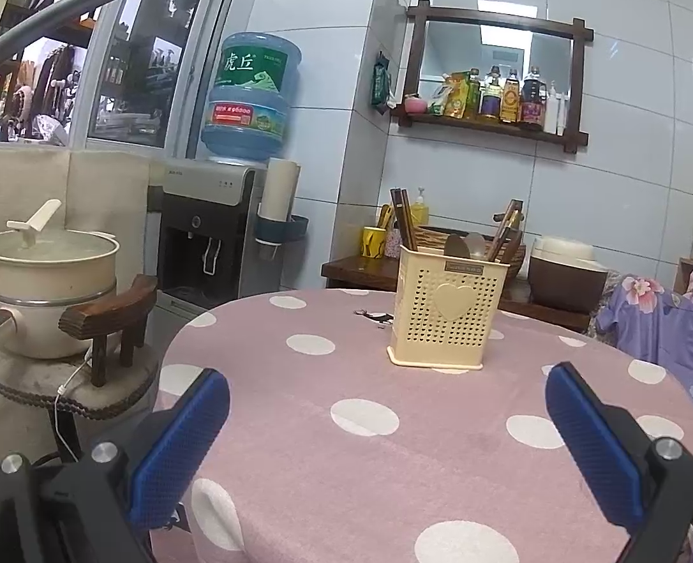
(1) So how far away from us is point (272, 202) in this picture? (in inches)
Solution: 40.3
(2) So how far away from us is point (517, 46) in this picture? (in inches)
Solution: 48.9
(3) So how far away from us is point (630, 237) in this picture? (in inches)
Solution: 47.6
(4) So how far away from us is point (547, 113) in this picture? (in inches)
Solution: 46.6
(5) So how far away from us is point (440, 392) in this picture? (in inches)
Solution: 17.3
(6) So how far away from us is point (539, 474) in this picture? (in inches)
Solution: 11.3
